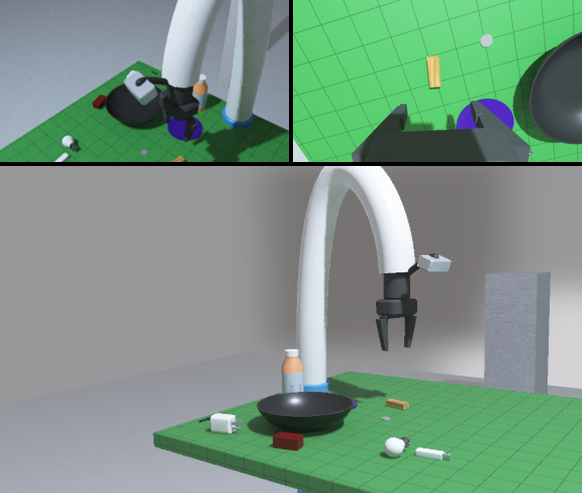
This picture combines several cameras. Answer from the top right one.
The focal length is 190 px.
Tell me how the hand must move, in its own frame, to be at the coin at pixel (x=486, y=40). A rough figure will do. right: 7 cm, up: 4 cm, forward: 13 cm
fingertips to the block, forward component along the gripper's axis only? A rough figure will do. around 11 cm
